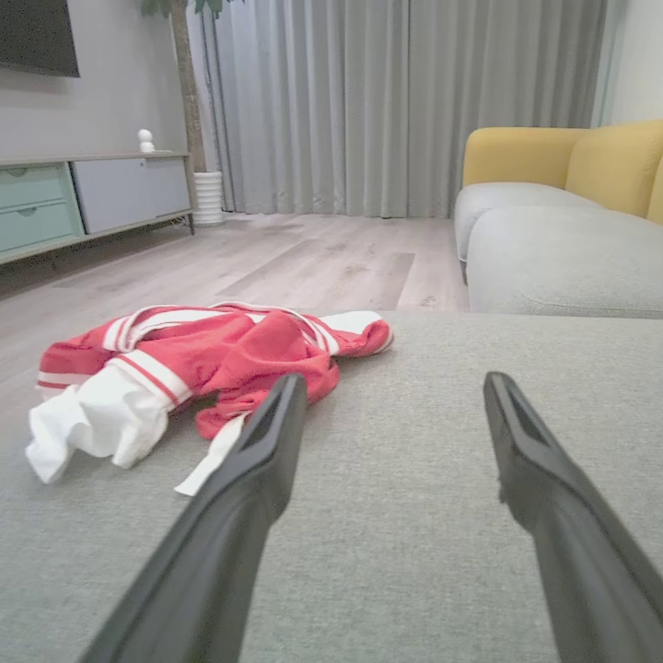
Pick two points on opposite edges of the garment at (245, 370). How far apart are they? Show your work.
True span ≈ 23.8 cm
Edge pixels: (42, 403), (384, 349)
Span in pixels = √((384 - 42)² + (403 - 349)²) = 346 px
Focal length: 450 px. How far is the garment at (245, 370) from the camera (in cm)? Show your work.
Distance = focal length · true span / span in pixels = 450 · 23.8 / 346 = 31.0 cm
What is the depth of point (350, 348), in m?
0.36
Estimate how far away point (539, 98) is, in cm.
330.9
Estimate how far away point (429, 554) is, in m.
0.21
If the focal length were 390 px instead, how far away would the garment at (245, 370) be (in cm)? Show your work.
Distance = focal length · true span / span in pixels = 390 · 23.8 / 346 = 26.8 cm
